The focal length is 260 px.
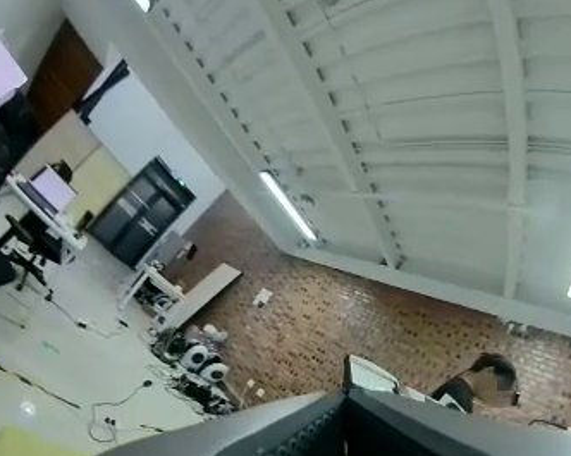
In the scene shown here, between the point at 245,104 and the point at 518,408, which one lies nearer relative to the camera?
the point at 518,408

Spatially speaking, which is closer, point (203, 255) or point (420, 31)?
point (420, 31)

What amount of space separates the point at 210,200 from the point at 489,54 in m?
8.636

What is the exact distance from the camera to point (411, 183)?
7.456 feet

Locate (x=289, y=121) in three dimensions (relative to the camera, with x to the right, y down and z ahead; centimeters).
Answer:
(2.3, -116.0, 279.5)

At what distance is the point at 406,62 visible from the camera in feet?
5.009

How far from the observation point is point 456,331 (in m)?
2.226

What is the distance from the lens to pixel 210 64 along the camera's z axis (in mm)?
2887

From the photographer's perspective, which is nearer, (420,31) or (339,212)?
(420,31)

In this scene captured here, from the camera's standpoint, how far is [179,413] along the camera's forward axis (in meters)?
2.015

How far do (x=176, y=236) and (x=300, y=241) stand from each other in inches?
196.57

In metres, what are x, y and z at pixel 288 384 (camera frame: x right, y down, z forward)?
(-0.028, 1.962, 2.961)

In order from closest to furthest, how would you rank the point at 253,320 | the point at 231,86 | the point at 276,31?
the point at 276,31
the point at 231,86
the point at 253,320

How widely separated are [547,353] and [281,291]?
371.1 centimetres

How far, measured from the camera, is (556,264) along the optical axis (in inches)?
62.73

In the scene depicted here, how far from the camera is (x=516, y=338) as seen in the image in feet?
5.817

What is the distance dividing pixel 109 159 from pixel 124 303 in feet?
9.580

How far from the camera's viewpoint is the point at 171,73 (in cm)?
321.9

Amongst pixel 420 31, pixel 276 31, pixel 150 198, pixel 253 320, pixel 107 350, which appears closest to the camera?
pixel 420 31

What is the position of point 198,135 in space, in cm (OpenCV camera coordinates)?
(-122.9, -129.9, 363.4)

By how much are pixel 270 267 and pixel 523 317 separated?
400.0 centimetres

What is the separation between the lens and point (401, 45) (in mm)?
1462

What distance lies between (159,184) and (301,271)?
6068 mm
